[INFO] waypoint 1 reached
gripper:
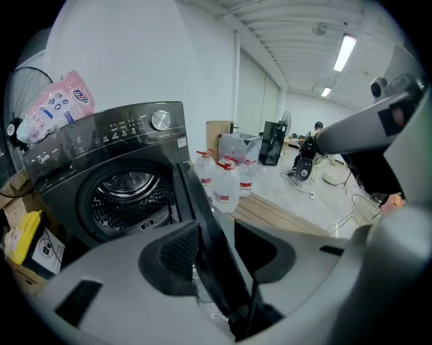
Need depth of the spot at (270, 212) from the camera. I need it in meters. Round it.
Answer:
1.06 m
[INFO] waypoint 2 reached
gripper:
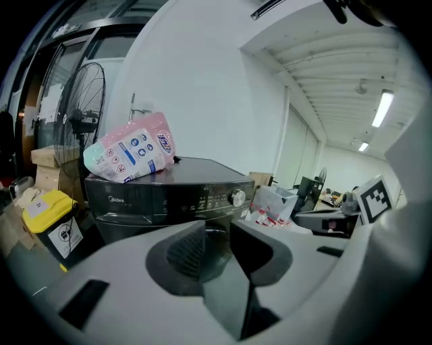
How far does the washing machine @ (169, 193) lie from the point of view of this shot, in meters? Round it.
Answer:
0.25 m
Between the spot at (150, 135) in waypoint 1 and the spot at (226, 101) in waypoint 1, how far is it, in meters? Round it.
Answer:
1.53 m
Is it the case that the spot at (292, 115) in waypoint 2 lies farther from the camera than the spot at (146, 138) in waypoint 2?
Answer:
yes
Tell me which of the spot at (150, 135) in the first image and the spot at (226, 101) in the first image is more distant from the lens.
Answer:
the spot at (226, 101) in the first image
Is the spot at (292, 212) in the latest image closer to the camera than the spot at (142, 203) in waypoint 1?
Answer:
no
